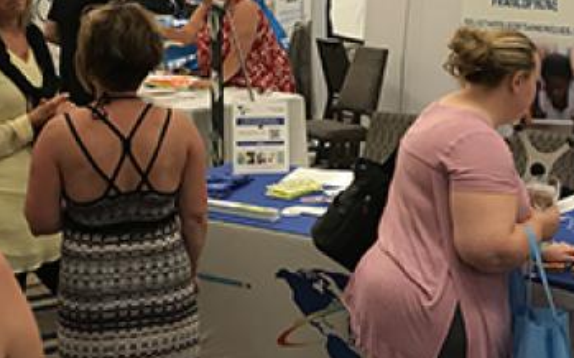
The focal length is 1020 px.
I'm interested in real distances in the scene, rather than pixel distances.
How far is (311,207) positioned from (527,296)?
1.06 metres

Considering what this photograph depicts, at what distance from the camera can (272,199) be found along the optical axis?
337cm

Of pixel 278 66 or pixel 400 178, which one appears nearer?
pixel 400 178

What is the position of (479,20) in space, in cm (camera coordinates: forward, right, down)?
(484, 93, -77)

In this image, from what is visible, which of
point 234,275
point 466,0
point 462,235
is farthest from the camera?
point 466,0

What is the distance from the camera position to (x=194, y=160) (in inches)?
96.0

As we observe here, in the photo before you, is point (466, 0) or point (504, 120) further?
point (466, 0)

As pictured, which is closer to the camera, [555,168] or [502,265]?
[502,265]

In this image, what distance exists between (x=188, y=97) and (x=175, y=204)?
2705 mm

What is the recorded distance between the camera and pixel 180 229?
2.48 m

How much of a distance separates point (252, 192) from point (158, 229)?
3.47ft

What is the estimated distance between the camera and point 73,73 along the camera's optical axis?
4.66 metres

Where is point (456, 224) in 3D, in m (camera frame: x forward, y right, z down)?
(2.15, 0.36, 0.10)

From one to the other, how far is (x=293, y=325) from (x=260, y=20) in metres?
2.37

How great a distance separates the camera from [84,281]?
2399 millimetres

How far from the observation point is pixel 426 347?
2.21 m

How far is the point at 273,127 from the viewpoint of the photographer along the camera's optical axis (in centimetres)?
366

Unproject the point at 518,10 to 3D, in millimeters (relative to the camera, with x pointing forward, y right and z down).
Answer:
(4662, 1082, -785)

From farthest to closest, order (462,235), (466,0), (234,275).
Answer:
(466,0) → (234,275) → (462,235)

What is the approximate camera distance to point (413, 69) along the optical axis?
6.35 metres

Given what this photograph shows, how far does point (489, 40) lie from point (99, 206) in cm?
95

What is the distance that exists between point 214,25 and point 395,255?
7.78 feet

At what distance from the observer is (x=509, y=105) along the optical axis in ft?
7.36
